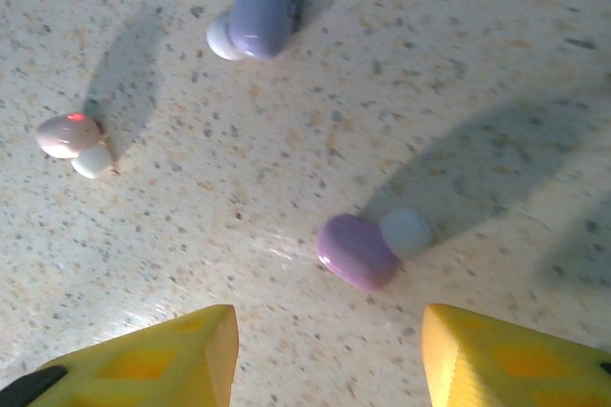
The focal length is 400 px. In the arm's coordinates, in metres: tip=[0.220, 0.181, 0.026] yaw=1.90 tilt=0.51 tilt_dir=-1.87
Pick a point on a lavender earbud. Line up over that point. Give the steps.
Lavender earbud: pixel (259, 13)
Going straight down, the gripper lands at: (355, 293)
Error right in the image ≈ -0.017 m
Error up in the image ≈ 0.073 m
Image right, in the arm's axes = (cos(yaw), sin(yaw)) = (cos(1.90), sin(1.90)) = (-0.323, 0.946)
Image up, in the arm's axes = (-sin(yaw), cos(yaw)) = (-0.946, -0.323)
Move = error right * image right + error up * image up = -0.017 * (-0.323, 0.946) + 0.073 * (-0.946, -0.323) = (-0.064, -0.040) m
Goal = tip + move = (0.220, 0.181) + (-0.064, -0.040) = (0.156, 0.141) m
Length of the move = sqrt((-0.064)^2 + (-0.040)^2) = 0.075 m
Lined up already (within 0.02 m)? 0.075 >= 0.02, so no
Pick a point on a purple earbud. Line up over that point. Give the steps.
Purple earbud: pixel (361, 250)
Going straight down, the gripper lands at: (355, 293)
Error right in the image ≈ 0.004 m
Error up in the image ≈ 0.015 m
Image right, in the arm's axes = (cos(yaw), sin(yaw)) = (cos(1.90), sin(1.90)) = (-0.323, 0.946)
Image up, in the arm's axes = (-sin(yaw), cos(yaw)) = (-0.946, -0.323)
Move = error right * image right + error up * image up = 0.004 * (-0.323, 0.946) + 0.015 * (-0.946, -0.323) = (-0.015, -0.001) m
Goal = tip + move = (0.220, 0.181) + (-0.015, -0.001) = (0.205, 0.180) m
Length of the move = sqrt((-0.015)^2 + (-0.001)^2) = 0.015 m
Lined up already (within 0.02 m)? 0.015 < 0.02, so yes
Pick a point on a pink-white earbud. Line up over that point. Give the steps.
Pink-white earbud: pixel (73, 140)
Going straight down, the gripper lands at: (355, 293)
Error right in the image ≈ -0.096 m
Error up in the image ≈ 0.042 m
Image right, in the arm's axes = (cos(yaw), sin(yaw)) = (cos(1.90), sin(1.90)) = (-0.323, 0.946)
Image up, in the arm's axes = (-sin(yaw), cos(yaw)) = (-0.946, -0.323)
Move = error right * image right + error up * image up = -0.096 * (-0.323, 0.946) + 0.042 * (-0.946, -0.323) = (-0.009, -0.104) m
Goal = tip + move = (0.220, 0.181) + (-0.009, -0.104) = (0.211, 0.077) m
Length of the move = sqrt((-0.009)^2 + (-0.104)^2) = 0.104 m
Lined up already (within 0.02 m)? 0.104 >= 0.02, so no
